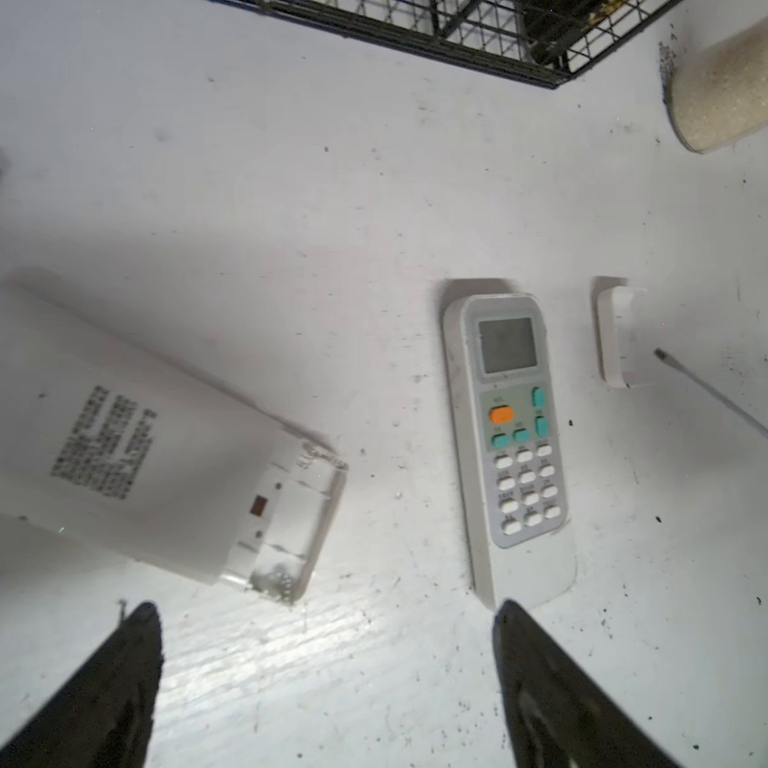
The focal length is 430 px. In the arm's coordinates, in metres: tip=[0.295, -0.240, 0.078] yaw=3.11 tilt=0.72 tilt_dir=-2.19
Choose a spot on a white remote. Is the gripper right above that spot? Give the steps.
White remote: pixel (521, 537)
Where the gripper would land: (248, 557)
Gap right in the picture ≈ 0.125 m
Gap up in the picture ≈ -0.006 m (measured in the arm's xy plane; from this camera angle, the point appears above the landing spot)
Picture right, in the arm's axes = (cos(yaw), sin(yaw)) = (cos(3.11), sin(3.11)) = (-1.000, 0.032)
Picture up, in the arm's axes = (-sin(yaw), cos(yaw)) = (-0.032, -1.000)
Move = gap right × picture right + gap up × picture up = 0.125 × (-1.000, 0.032) + (-0.006) × (-0.032, -1.000) = (-0.125, 0.010) m
New position = tip + move = (0.295, -0.240) + (-0.125, 0.010) = (0.170, -0.230) m
Length of the move = √((-0.125)² + 0.010²) = 0.125 m
Lined up (within 0.02 m)? 0.125 ≥ 0.02, so no
